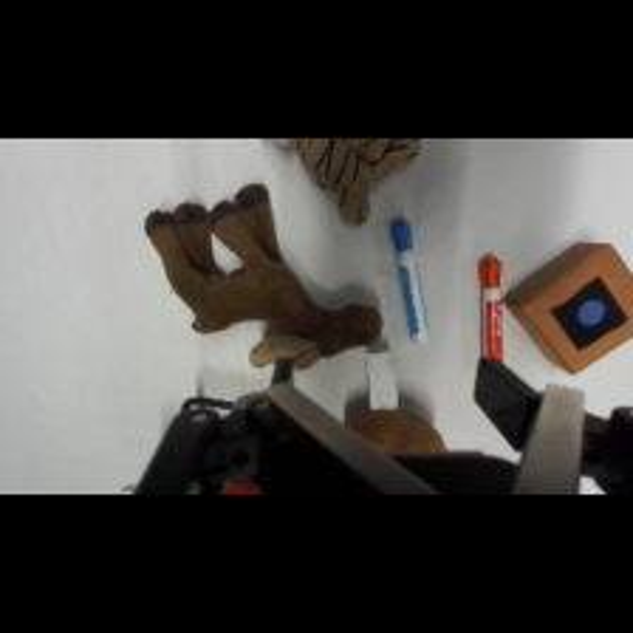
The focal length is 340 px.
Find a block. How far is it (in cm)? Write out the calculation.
Location: (577, 309)
Edges: (550, 262), (613, 349)
Size in the image = sqrt((613 - 550)^2 + (349 - 262)^2) = 107 px
Physical size ≈ 9.4 cm
Depth = focal length * physical size / size in the image = 340 * 9.4 / 107 = 29.9 cm
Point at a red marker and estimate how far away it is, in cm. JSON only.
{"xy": [490, 269], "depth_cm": 32.0}
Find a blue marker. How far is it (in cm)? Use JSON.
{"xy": [399, 230], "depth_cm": 31.8}
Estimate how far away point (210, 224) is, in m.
0.316
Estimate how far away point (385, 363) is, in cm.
33.2
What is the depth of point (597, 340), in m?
0.304
